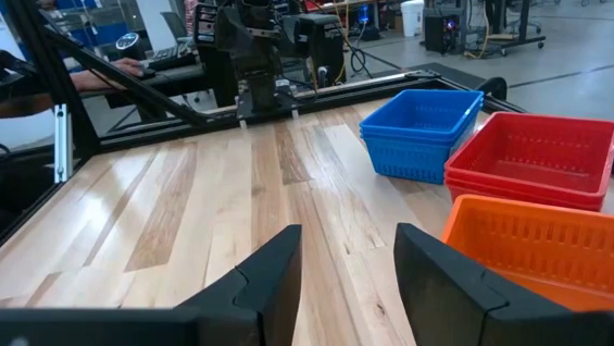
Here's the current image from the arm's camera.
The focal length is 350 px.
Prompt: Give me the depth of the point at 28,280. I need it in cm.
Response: 43.5 centimetres

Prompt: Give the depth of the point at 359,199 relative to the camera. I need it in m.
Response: 0.487 metres

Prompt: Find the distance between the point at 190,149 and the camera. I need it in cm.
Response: 75.5 centimetres

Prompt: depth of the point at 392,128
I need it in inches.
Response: 17.2 inches

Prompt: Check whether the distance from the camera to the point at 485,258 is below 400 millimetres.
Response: Yes

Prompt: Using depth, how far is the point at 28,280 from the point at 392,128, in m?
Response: 0.487 metres

